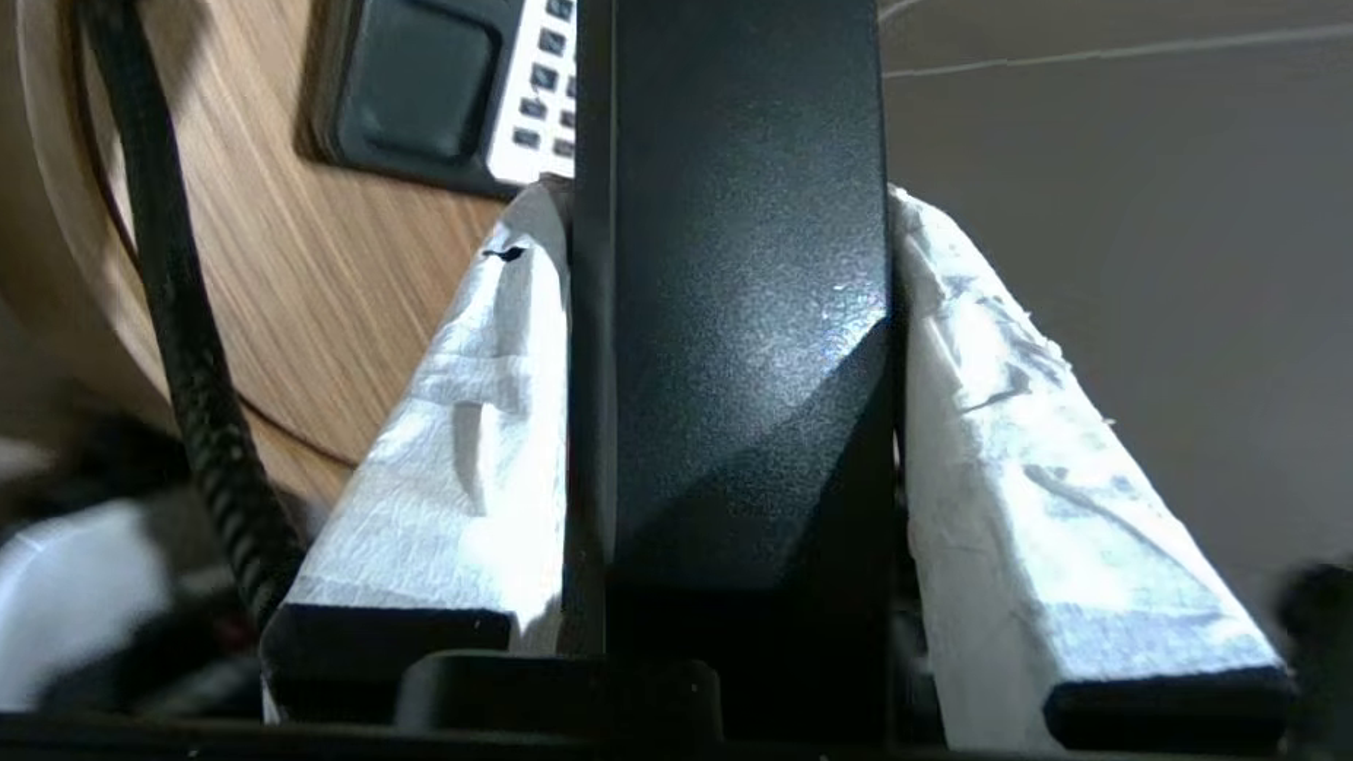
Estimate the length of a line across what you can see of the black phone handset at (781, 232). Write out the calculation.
Physical size ≈ 2.9 cm
Edges: (613, 232), (885, 232)
Apparent size = 885 - 613 = 272 px
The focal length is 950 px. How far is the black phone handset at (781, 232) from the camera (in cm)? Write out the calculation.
Distance = focal length · physical size / apparent size = 950 · 2.9 / 272 = 10.1 cm
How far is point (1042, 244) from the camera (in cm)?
99.2
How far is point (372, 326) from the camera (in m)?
0.396
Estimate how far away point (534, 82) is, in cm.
39.9
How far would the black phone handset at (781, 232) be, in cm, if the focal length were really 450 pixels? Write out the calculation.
Distance = focal length · physical size / apparent size = 450 · 2.9 / 272 = 4.8 cm
